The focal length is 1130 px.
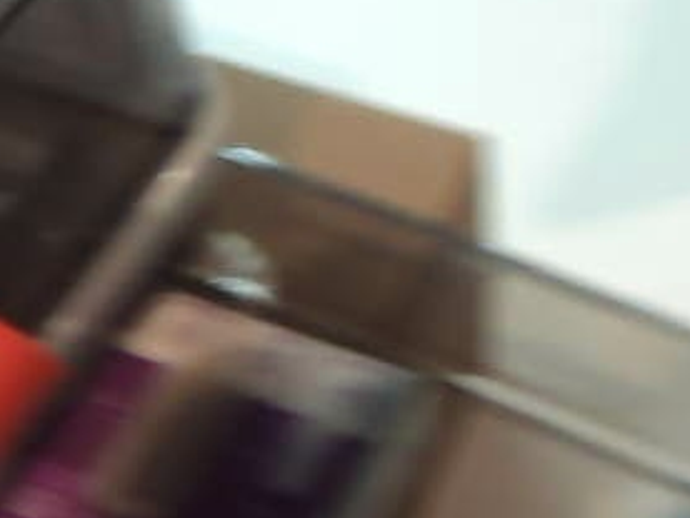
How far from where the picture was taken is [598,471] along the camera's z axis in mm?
283

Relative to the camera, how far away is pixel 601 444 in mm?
286

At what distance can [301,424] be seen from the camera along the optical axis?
20.4 centimetres

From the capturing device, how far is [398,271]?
0.22 m

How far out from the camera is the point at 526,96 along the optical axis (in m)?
0.35

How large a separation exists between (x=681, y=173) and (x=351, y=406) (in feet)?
0.55

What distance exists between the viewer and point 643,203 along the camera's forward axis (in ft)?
1.07

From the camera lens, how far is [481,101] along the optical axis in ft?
1.16

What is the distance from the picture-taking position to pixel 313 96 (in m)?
0.24

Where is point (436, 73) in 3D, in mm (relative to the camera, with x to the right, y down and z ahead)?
(29, -59, 363)

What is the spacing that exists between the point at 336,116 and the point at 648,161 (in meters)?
0.13

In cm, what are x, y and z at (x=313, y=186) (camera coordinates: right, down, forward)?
(-0.6, -1.4, 22.4)

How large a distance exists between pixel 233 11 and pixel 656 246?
0.535ft

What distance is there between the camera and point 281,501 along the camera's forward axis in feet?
0.65

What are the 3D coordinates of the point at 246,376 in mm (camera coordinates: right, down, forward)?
(-17, 21, 207)
